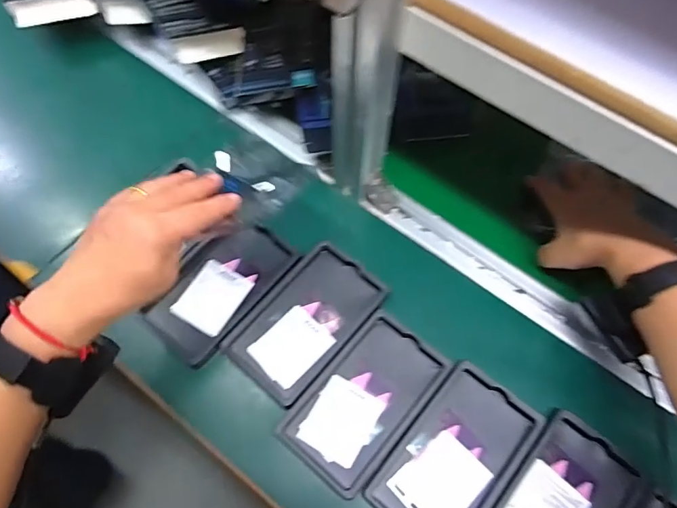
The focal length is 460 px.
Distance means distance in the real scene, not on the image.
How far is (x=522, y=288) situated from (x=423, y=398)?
0.167m

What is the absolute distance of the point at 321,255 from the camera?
19.61 inches

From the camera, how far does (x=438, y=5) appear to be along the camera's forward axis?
0.350 m

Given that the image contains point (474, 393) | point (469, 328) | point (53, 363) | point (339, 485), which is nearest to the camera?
point (53, 363)

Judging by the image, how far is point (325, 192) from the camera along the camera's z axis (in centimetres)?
53.6

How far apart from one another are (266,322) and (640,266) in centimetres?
33.7

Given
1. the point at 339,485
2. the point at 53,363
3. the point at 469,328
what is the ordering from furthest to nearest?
the point at 469,328 > the point at 339,485 > the point at 53,363

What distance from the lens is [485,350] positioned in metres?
0.494

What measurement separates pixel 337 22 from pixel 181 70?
326 mm

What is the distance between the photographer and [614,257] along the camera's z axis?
41.0 centimetres

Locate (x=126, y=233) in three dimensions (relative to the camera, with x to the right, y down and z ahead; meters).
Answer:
(-0.153, -0.013, 0.331)

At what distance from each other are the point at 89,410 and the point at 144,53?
76.4cm

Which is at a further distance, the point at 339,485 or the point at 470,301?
the point at 470,301

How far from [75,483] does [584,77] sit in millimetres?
1154

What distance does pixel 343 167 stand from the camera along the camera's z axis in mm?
502

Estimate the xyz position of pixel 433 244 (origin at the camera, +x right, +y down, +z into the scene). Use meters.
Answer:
(0.106, -0.008, 0.523)

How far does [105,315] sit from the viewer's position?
32.1 centimetres

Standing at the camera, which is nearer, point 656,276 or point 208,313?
point 656,276

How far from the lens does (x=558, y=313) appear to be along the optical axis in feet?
1.581

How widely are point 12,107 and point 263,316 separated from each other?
568 millimetres

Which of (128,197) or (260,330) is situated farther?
(260,330)

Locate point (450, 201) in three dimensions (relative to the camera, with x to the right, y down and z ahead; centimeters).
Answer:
(13.3, -6.0, 56.4)

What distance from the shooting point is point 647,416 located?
42.0cm
